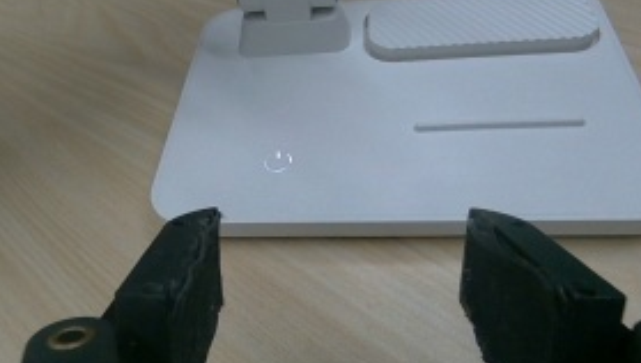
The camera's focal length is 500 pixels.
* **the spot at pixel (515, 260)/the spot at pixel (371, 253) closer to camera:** The spot at pixel (515, 260)
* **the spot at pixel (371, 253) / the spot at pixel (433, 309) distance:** 0.026 meters
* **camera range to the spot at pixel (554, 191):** 0.155 meters
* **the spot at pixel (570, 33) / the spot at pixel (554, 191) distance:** 0.074 meters
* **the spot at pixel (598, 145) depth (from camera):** 0.165 meters
